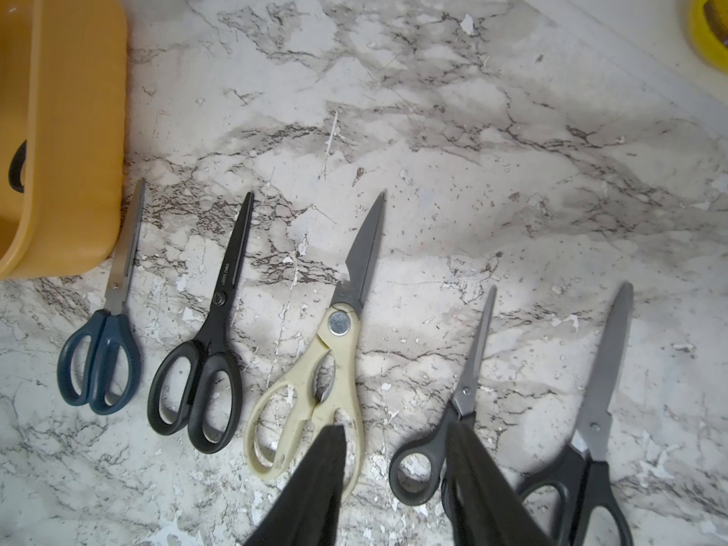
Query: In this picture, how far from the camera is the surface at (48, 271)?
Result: Roughly 8in
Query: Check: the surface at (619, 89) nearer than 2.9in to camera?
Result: No
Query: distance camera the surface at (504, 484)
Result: Roughly 3in
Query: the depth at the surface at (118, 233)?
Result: Roughly 10in
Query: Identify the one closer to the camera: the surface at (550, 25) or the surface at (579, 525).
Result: The surface at (579, 525)
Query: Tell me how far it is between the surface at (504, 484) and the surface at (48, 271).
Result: Roughly 11in
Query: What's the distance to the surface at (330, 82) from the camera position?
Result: Roughly 9in
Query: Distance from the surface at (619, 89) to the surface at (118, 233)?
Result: Roughly 14in
